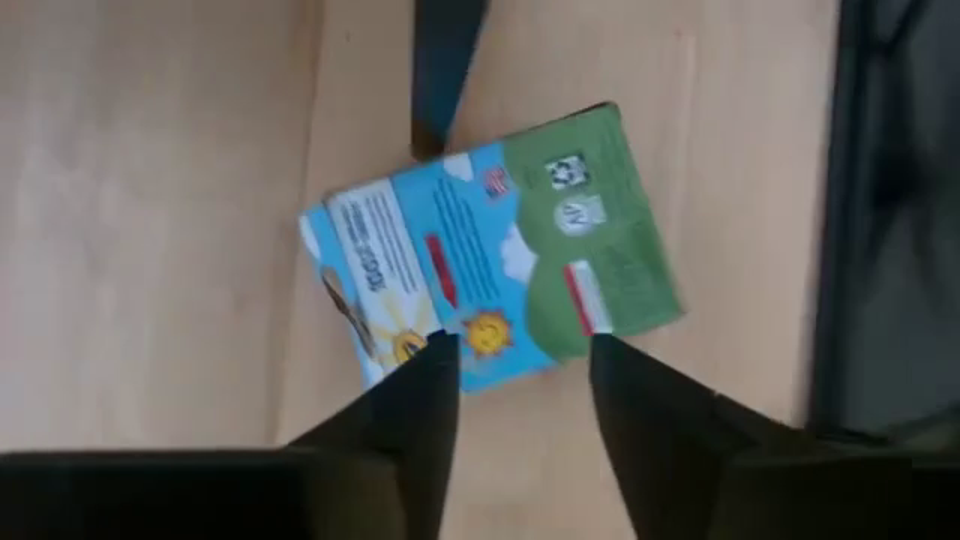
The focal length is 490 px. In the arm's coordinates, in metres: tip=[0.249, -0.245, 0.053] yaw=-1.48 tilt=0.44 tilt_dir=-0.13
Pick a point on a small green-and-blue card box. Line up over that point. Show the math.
Small green-and-blue card box: pixel (495, 270)
Spot straight below the gripper: (503, 346)
Gap right in the image ≈ -0.003 m
Gap up in the image ≈ 0.023 m
Image right, in the arm's axes = (cos(yaw), sin(yaw)) = (cos(-1.48), sin(-1.48)) = (0.091, -0.996)
Image up, in the arm's axes = (-sin(yaw), cos(yaw)) = (0.996, 0.091)
Move = gap right · image right + gap up · image up = -0.003 · (0.091, -0.996) + 0.023 · (0.996, 0.091) = (0.023, 0.005) m
New position = tip + move = (0.249, -0.245) + (0.023, 0.005) = (0.272, -0.240) m
Length of the move = √(0.023² + 0.005²) = 0.024 m
Lined up before moving (within 0.02 m)? 0.024 ≥ 0.02, so no
